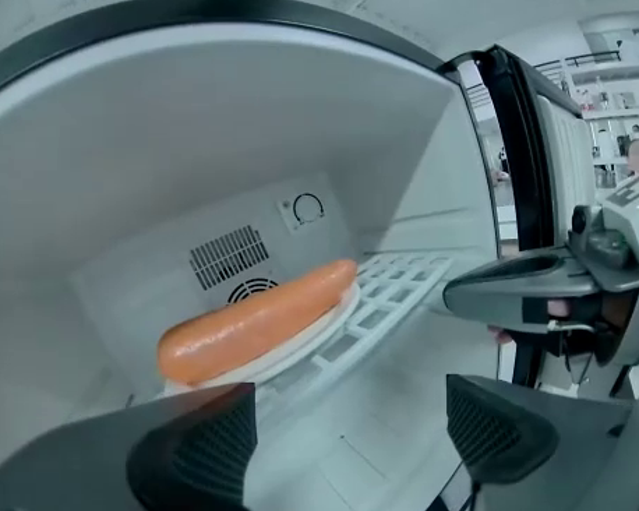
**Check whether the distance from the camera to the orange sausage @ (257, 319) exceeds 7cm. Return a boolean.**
true

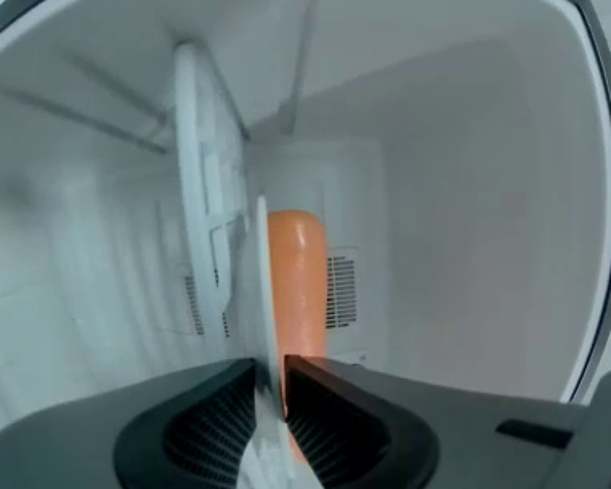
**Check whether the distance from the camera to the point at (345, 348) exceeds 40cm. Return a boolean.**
false

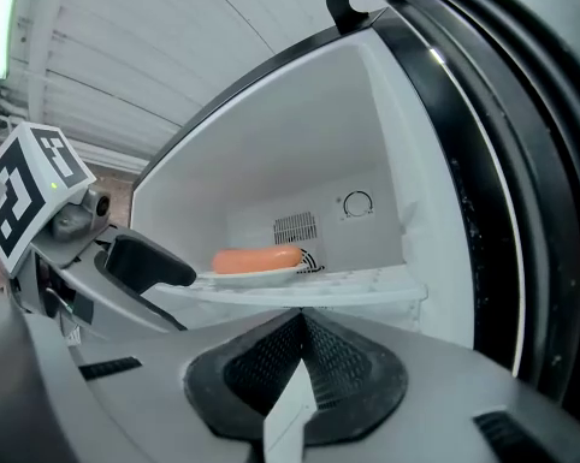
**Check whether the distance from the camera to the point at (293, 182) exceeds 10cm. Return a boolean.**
true

